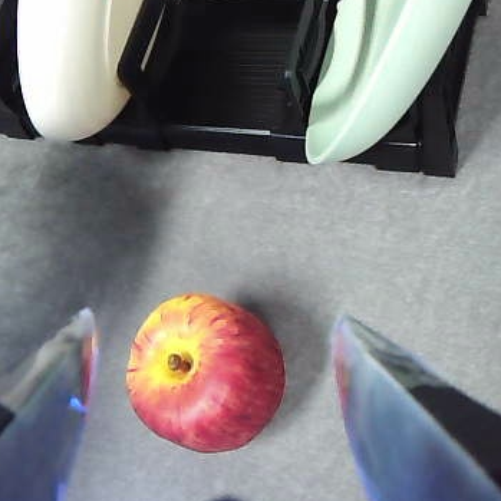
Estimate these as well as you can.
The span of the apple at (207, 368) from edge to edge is 7 cm.
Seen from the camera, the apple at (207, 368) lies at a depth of 28 cm.
